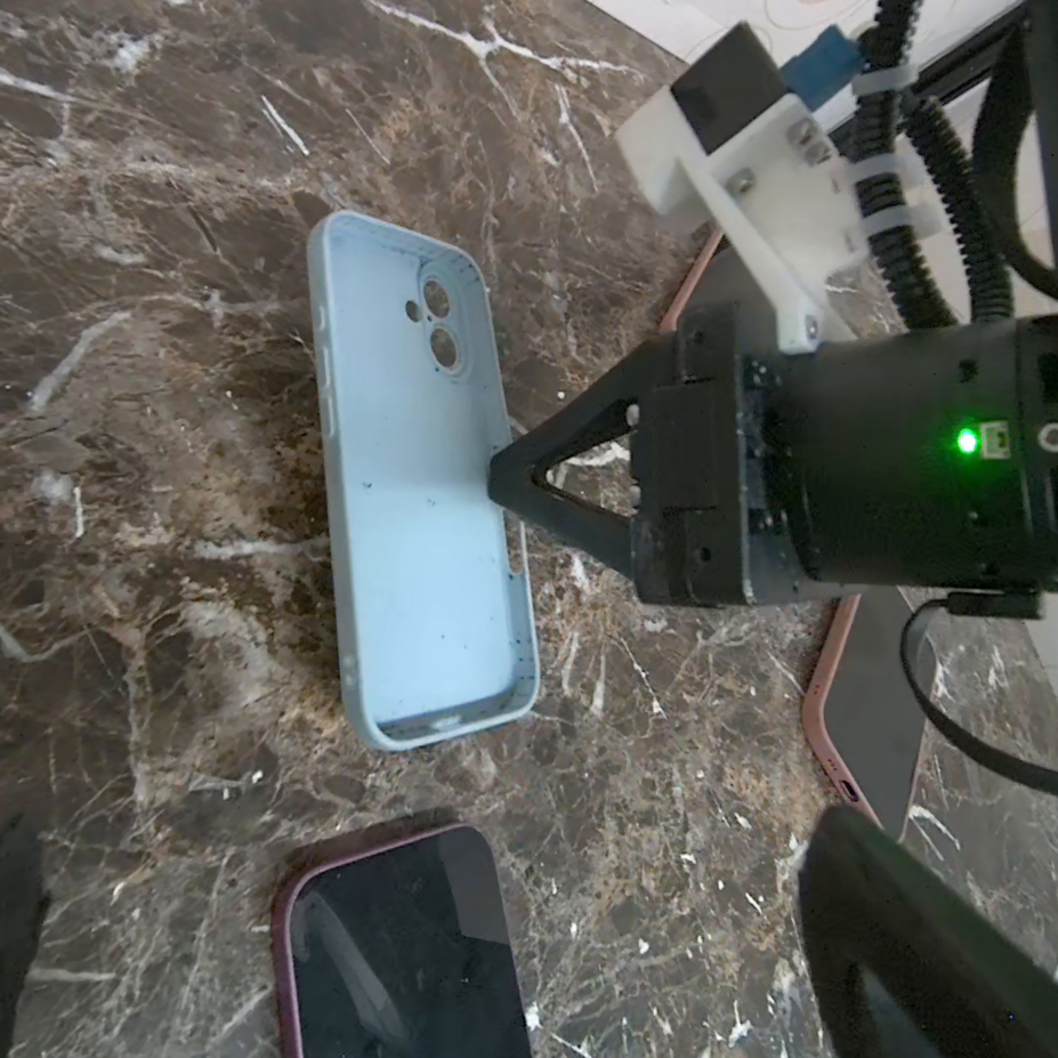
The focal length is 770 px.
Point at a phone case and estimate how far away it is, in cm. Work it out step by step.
Location: (416, 421)
Edge pixels: (400, 229), (445, 738)
Apparent span = sqrt((445 - 400)**2 + (738 - 229)**2) = 511 px
Actual span ~ 15.2 cm
Depth = focal length * actual span / apparent span = 770 * 15.2 / 511 = 22.9 cm
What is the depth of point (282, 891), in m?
0.195
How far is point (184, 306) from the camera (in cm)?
24.1
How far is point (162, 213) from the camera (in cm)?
24.9
